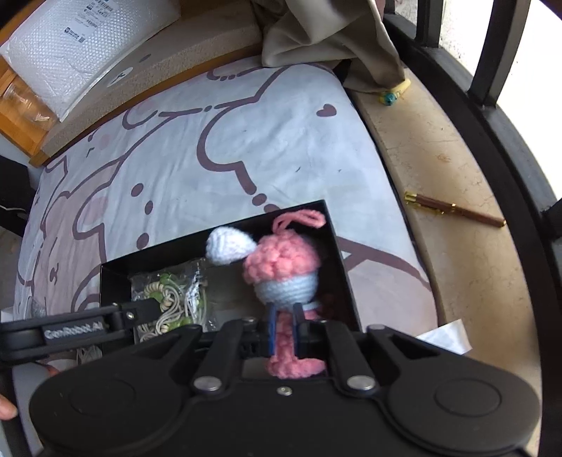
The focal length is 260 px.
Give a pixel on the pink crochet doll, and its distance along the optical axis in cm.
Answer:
(281, 267), 15.9 cm

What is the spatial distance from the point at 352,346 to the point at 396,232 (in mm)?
180

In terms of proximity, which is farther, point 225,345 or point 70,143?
point 70,143

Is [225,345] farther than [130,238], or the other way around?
[130,238]

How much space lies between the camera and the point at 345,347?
2.87 inches

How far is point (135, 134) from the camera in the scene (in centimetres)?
33.8

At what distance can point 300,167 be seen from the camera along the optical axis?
0.822ft

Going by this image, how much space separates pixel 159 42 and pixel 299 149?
16.46 inches

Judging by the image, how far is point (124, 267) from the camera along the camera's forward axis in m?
0.193

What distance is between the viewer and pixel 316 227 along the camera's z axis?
166mm

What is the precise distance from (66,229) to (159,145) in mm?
209

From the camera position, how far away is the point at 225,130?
0.948 feet

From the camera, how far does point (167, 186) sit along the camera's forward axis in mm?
276

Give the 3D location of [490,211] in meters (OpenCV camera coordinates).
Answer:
(0.249, -0.038, 0.237)

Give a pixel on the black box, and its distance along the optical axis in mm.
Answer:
(116,271), 193 mm

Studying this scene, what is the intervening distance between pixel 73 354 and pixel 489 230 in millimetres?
532

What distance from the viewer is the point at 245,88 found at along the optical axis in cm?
31.5

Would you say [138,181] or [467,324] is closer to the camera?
[467,324]

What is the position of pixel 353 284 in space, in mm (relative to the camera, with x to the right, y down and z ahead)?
(58, 34, 207)
